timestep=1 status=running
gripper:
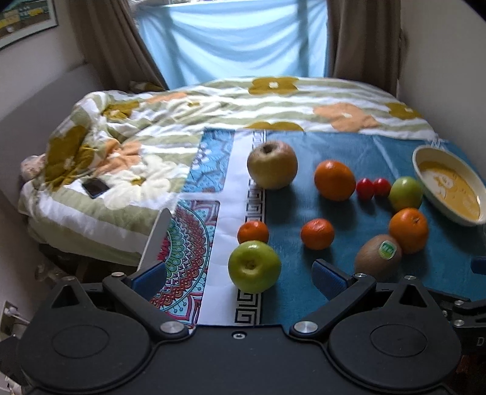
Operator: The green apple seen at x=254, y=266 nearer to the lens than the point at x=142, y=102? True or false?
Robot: True.
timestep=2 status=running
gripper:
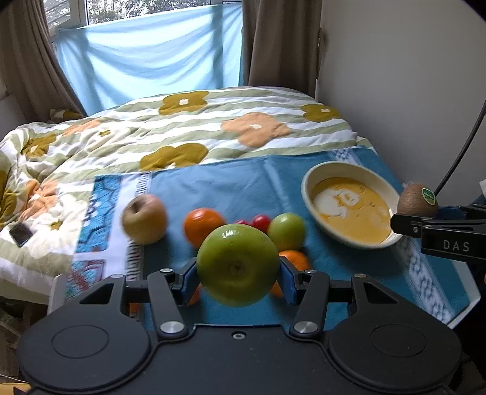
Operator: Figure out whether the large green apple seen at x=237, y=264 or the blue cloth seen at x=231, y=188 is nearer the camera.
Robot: Closer: the large green apple
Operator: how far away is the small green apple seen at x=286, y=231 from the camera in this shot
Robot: Maybe 29.2 cm.
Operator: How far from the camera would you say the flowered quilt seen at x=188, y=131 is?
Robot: It's about 91.2 cm away.
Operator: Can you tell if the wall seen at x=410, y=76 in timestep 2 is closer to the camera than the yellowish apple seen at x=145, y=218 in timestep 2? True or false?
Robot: False.
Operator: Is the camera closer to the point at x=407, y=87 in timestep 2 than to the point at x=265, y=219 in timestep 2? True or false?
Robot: False.
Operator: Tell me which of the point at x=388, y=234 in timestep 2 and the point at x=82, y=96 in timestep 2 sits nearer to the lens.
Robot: The point at x=388, y=234 in timestep 2, I think.
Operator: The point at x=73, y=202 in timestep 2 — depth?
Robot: Depth: 65.3 cm.
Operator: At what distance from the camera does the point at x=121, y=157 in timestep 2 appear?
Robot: Its depth is about 82.4 cm.
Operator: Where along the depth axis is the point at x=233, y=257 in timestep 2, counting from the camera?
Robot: I'd estimate 11.8 cm.
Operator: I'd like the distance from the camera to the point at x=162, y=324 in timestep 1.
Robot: Roughly 6.3 cm.
